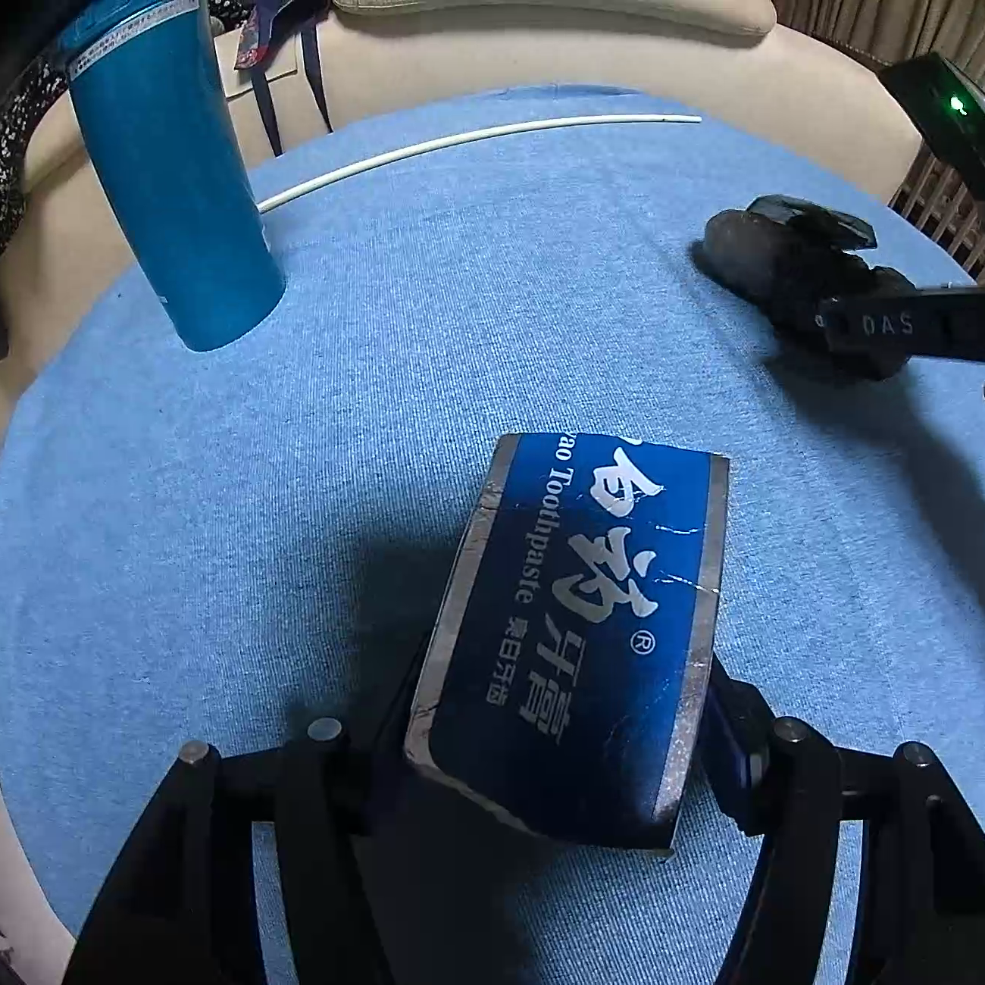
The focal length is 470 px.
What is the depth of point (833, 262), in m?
0.15
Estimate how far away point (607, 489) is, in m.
0.10
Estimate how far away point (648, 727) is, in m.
0.08
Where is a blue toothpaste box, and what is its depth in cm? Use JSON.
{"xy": [559, 699], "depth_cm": 8.1}
